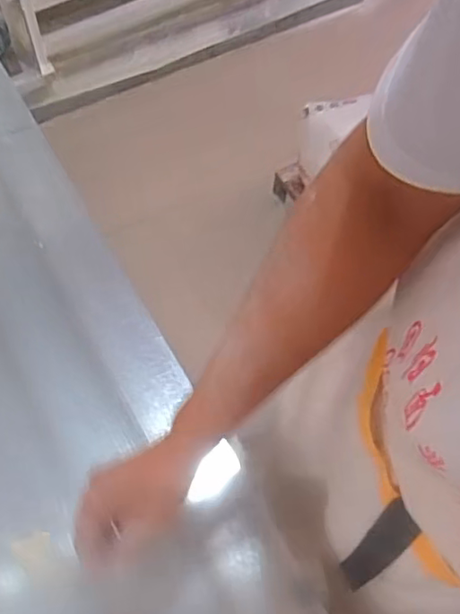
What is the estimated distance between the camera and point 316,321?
0.43 metres

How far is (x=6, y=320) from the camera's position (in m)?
0.76

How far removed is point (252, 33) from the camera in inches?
108.38

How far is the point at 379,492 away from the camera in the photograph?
1.495 feet

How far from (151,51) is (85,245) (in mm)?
2024

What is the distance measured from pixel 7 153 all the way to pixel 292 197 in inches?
48.34

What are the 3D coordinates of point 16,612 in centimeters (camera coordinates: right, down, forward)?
(-23.0, 32.8, 53.0)

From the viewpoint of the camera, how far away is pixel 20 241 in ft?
2.73

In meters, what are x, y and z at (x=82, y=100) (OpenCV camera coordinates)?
(-0.609, -0.772, 2.420)

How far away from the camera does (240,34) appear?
268.4cm

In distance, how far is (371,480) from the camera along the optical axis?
1.568ft

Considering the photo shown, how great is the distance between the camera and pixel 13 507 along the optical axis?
0.60 m

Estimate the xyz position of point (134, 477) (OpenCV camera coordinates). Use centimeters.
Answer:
(-8.2, 14.7, 45.5)

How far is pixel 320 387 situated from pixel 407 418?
0.26 meters

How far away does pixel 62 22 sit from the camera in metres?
2.38
